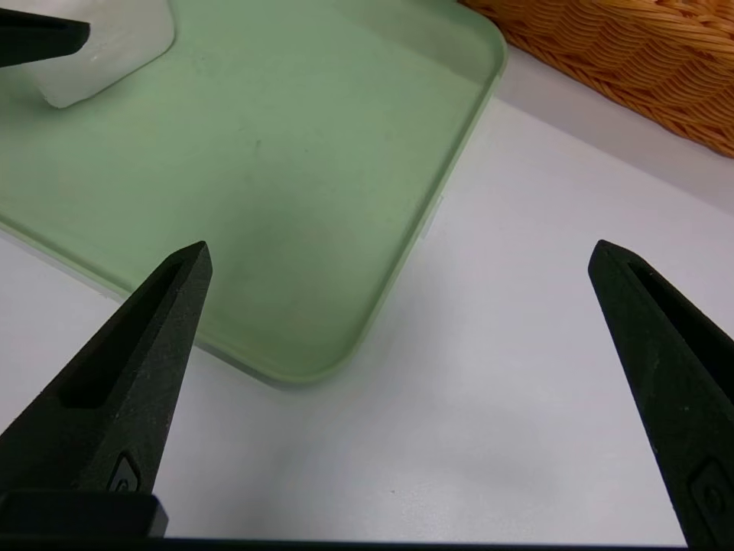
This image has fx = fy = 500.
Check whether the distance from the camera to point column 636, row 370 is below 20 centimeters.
yes
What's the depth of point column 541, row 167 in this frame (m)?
0.307 meters
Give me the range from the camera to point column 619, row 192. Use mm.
307 millimeters
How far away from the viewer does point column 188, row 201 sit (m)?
0.272 meters
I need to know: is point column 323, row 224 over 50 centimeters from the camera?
no
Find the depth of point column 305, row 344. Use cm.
25.3 centimeters
